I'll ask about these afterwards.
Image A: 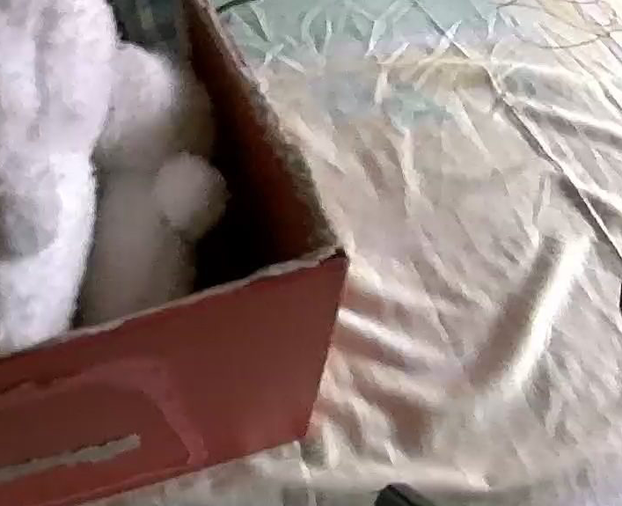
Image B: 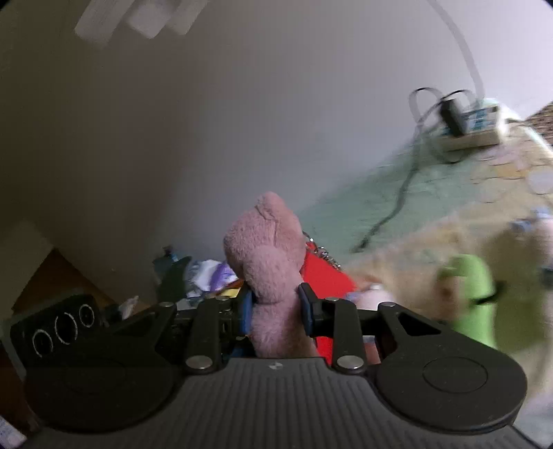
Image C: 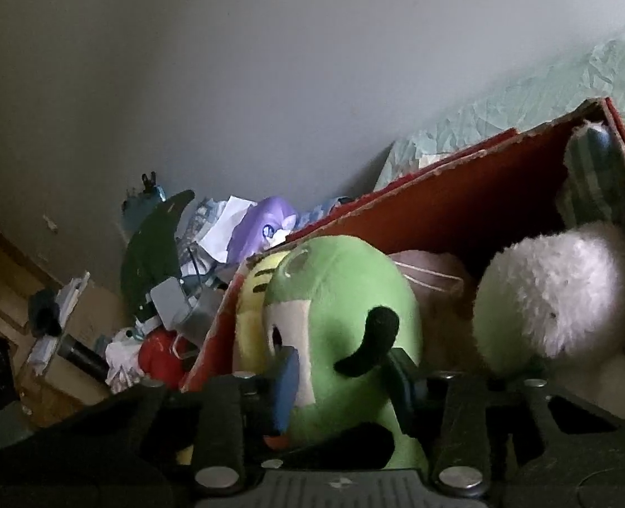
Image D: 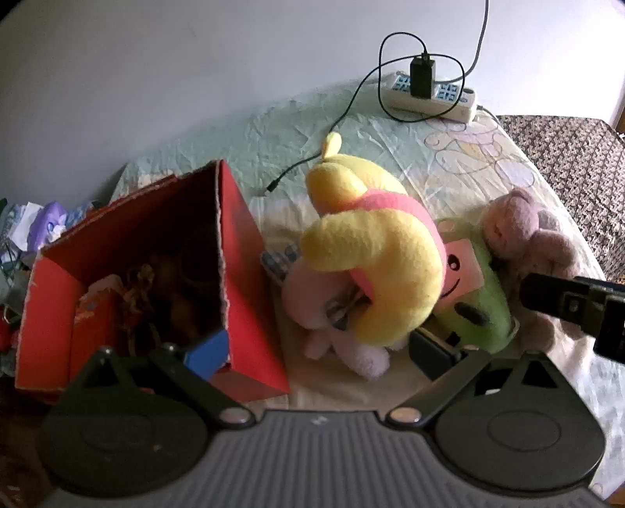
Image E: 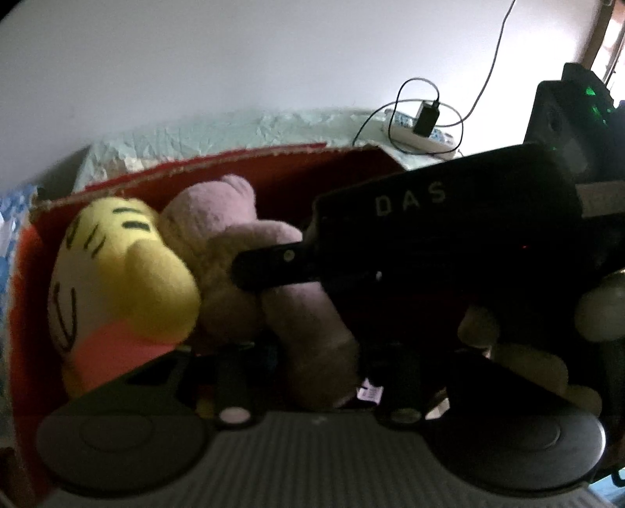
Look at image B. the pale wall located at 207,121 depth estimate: 0.663 meters.
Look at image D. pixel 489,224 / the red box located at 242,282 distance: 0.202 meters.
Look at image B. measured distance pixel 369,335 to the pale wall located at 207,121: 0.704 meters.
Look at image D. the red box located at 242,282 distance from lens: 0.204 meters.
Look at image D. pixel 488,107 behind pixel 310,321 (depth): 0.356 meters.
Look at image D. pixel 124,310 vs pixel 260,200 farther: Pixel 260,200.
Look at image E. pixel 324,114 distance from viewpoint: 0.560 meters.
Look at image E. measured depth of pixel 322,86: 0.518 meters.
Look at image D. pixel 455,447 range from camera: 0.046 meters.
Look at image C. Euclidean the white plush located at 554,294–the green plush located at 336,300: 0.071 meters.
